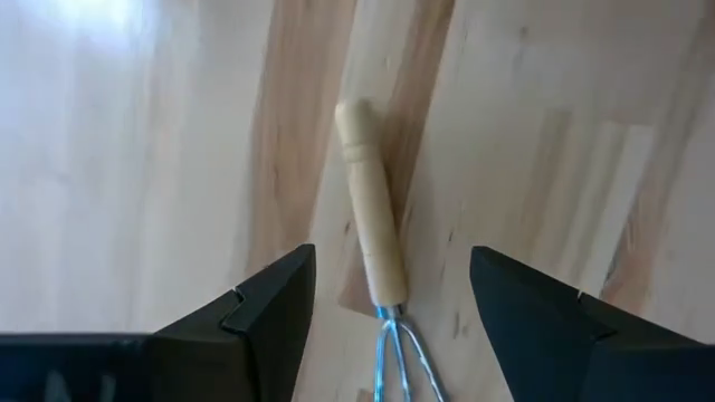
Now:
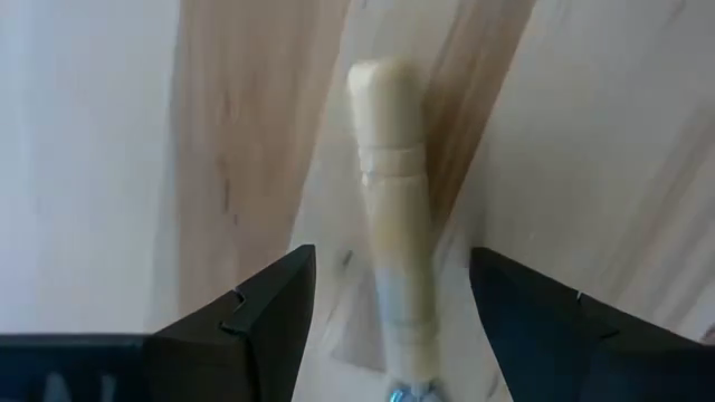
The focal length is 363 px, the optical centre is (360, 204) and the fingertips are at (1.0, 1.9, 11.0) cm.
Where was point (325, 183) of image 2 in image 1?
[332, 180]
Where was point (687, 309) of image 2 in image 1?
[586, 257]
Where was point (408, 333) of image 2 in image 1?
[382, 272]
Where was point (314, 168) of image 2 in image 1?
[325, 171]
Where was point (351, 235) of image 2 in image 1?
[347, 211]
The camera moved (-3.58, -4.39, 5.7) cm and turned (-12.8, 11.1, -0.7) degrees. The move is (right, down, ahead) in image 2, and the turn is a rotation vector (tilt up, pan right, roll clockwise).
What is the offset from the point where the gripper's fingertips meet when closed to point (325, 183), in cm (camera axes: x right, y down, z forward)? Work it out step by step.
Same point in image 1: (332, 180)
Lens distortion: small
Without the rotation = (332, 180) rotated by (12.8, -11.1, 0.7) degrees = (257, 92)
Parallax in y = 92 - 183 = -91 px
Pixels from centre = 92 - 204 = -112 px
Depth = (focal length × move down - pixels from centre × move ahead) / parallax = (363 × (-4.39) - (-112) × 5.7) / (-91) = (-1593.57 - (-638.4)) / (-91) = -955.17 / (-91) = 10.5 cm
Right of the camera = (x - centre x) × depth / focal length = (325 - 360) × 10.5 / 363 = -1.0 cm
Down from the camera = (y - centre y) × depth / focal length = (183 - 204) × 10.5 / 363 = -0.6 cm
Offset = (right, down, depth) - fingertips = (-1.0, -0.6, 10.5) - (1.0, 1.9, 11.0) = (-2.0, -2.5, -0.5) cm
Would closing now pinch that exact spot? no
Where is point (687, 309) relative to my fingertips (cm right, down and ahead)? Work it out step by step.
Same point in image 1: (586, 257)
Lens distortion: small
Without the rotation = (586, 257) rotated by (12.8, -11.1, 0.7) degrees = (496, 176)
Parallax in x = 496 - 687 = -191 px
Pixels from centre = 496 - 360 = 136 px
Depth = (focal length × move right - pixels from centre × move ahead) / parallax = (363 × (-3.58) - 136 × 5.7) / (-191) = (-1299.54 - 775.2) / (-191) = -2074.74 / (-191) = 10.9 cm
Right of the camera ≈ 10.0 cm
Down from the camera ≈ 3.2 cm
Offset = (right, down, depth) - fingertips = (10.0, 3.2, 10.9) - (1.0, 1.9, 11.0) = (9.0, 1.3, -0.1) cm
Would closing now pinch that exact spot? no
